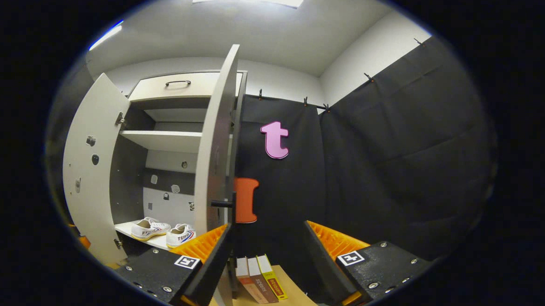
What's the distance to the surface at column 330, row 109 from the camera position? [millimeters] A rough figure will do. 1016 mm
How far from the camera would you say the surface at column 172, row 102 is? [millimeters] A rough figure will do. 452 mm
Answer this for the image: the surface at column 351, row 100 closer to the camera than the surface at column 377, row 201? Answer yes or no. no
Of the surface at column 317, row 99 and the surface at column 158, row 113, which has the smaller depth? the surface at column 158, row 113
is the surface at column 203, row 104 further away than 300 mm from cam
Answer yes or no. yes
how far away is the surface at column 351, row 100 from the surface at column 377, row 201
[millimeters] A rough figure will do. 671 mm
How far does the surface at column 158, row 113 sit from the surface at column 330, row 109? [millimeters] A rough figure will do. 1099 mm
